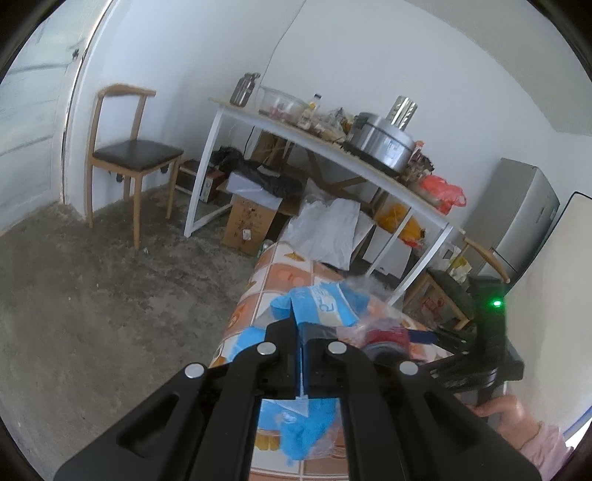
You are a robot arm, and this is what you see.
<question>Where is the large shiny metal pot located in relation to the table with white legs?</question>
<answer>On top of the table</answer>
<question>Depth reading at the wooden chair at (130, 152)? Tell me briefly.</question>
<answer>76.1 cm.</answer>
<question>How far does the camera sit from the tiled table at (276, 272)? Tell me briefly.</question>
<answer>It's about 46.7 cm away.</answer>
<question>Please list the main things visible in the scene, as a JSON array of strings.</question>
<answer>["wooden chair", "door", "table with white legs", "metal pot", "cardboard box", "red plastic bag", "blue plastic packaging", "patterned tablecloth", "black gripper", "human hand"]</answer>
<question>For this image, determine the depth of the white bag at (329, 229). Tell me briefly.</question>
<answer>It's roughly 140.9 cm from the lens.</answer>
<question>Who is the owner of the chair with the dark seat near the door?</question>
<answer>The owner of the chair cannot be determined from the photo.</answer>
